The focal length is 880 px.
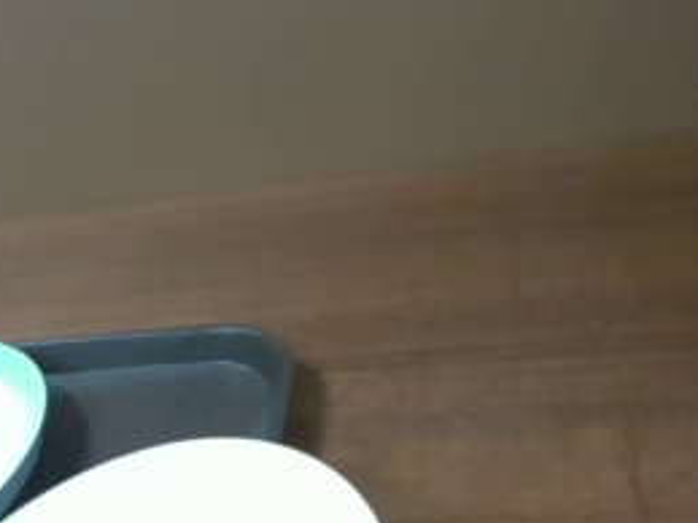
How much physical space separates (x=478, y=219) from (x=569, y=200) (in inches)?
2.31

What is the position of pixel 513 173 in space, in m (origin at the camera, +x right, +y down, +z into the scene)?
(0.111, -0.060, 0.599)

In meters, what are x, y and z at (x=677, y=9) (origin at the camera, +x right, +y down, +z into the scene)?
(0.215, -0.166, 0.573)

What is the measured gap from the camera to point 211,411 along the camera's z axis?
42.0 cm

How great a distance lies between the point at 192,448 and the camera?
0.341 m

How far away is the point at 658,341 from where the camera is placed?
1.373 feet

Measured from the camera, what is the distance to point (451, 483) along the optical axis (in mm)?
357

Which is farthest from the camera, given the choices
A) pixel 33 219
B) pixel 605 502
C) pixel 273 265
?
pixel 33 219

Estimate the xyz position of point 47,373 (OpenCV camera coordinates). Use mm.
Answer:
(-162, 60, 465)

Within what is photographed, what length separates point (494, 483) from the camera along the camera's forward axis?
354mm

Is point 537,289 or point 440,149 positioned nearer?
point 537,289

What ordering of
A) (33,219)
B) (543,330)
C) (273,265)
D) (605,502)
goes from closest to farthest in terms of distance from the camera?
(605,502) → (543,330) → (273,265) → (33,219)

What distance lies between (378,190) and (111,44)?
21.1 cm

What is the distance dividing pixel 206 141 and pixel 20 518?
1.137ft

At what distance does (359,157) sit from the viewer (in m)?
0.631

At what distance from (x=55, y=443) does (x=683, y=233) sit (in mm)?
352

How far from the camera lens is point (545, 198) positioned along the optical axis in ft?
1.841

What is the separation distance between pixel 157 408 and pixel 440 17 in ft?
1.045

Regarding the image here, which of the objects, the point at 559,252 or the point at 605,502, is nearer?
the point at 605,502

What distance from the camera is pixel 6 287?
1.858ft

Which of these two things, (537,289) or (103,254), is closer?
(537,289)

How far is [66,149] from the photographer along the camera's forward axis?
2.076 feet

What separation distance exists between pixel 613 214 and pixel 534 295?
0.322ft
